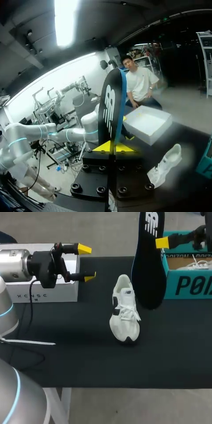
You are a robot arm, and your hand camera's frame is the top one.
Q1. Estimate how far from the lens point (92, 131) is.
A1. 51.6 cm.

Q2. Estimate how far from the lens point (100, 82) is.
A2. 491.6 cm.

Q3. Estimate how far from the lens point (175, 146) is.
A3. 35.6 cm.

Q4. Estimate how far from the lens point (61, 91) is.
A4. 138.3 cm.

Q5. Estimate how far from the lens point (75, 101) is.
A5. 332.6 cm.

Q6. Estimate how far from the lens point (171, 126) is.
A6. 60.8 cm.

